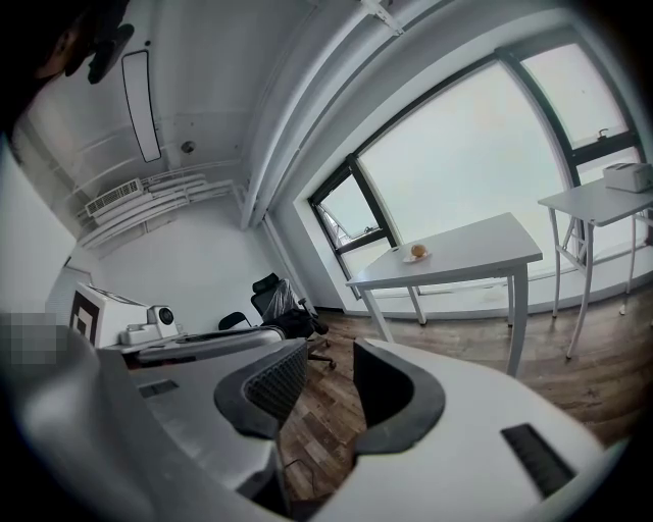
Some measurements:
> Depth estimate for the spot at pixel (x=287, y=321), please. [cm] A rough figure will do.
134
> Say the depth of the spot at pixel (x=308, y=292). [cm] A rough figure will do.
275
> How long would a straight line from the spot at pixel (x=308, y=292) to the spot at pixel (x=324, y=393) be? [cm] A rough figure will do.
186
